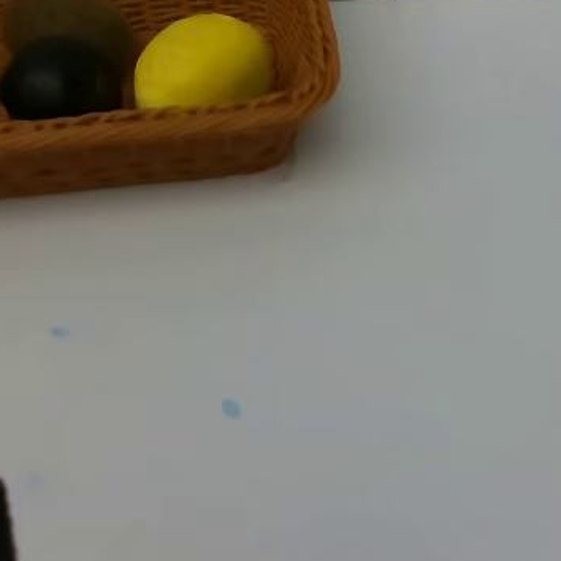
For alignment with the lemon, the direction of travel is left.
